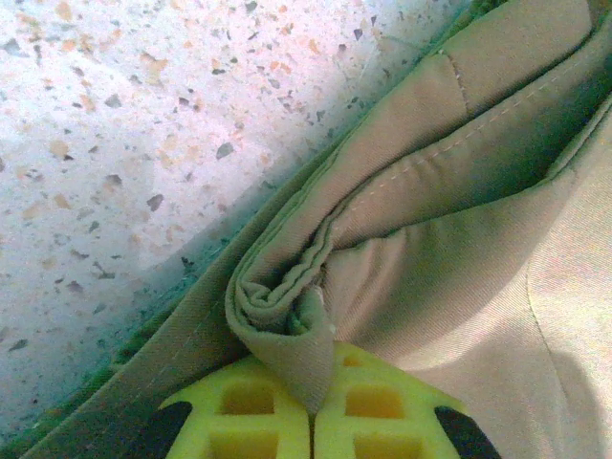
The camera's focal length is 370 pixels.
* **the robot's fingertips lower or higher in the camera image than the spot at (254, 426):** higher
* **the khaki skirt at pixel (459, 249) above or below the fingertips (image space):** above
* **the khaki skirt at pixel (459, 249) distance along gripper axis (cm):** 1.4
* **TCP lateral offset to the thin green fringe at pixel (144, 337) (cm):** left 3.5
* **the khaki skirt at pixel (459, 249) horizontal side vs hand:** right
